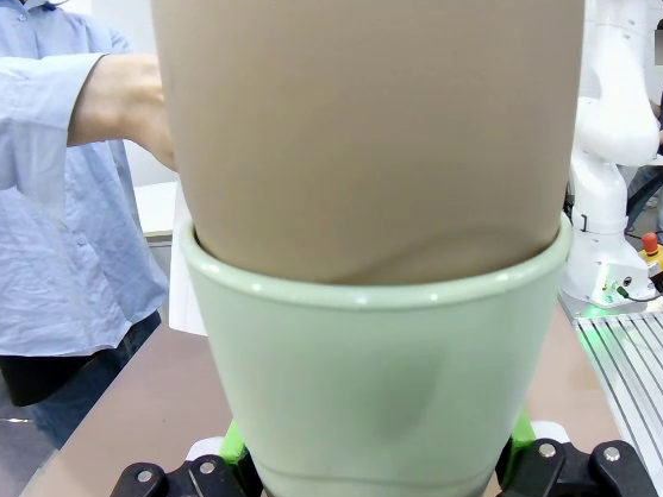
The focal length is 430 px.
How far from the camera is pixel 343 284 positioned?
62 mm

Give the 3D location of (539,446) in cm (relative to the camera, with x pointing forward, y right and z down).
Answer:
(9.0, 5.2, 4.9)

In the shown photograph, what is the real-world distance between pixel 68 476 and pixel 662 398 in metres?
0.82

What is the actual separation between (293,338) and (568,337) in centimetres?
53.6

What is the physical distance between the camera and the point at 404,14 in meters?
0.04

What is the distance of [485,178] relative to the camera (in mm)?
56

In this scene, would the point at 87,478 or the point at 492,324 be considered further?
the point at 87,478

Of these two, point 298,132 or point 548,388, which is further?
point 548,388

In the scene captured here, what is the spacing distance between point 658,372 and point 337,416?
753 millimetres

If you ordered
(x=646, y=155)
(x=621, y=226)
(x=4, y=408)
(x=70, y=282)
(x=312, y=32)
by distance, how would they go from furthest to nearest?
(x=4, y=408) → (x=621, y=226) → (x=646, y=155) → (x=70, y=282) → (x=312, y=32)

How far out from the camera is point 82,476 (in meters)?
0.36

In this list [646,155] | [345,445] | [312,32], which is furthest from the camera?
[646,155]

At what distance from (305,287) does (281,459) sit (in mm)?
44

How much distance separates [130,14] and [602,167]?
208.6cm

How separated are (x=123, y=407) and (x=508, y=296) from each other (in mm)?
530

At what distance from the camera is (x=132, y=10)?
175.9cm

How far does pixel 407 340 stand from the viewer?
60 millimetres

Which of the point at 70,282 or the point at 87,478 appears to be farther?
the point at 70,282

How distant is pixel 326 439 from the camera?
73mm

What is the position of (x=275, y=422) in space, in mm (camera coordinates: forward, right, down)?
(76, -10, 32)

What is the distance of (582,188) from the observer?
726 millimetres

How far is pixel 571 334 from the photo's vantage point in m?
0.49

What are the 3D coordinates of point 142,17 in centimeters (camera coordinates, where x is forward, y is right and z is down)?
(183.1, -95.9, -118.4)
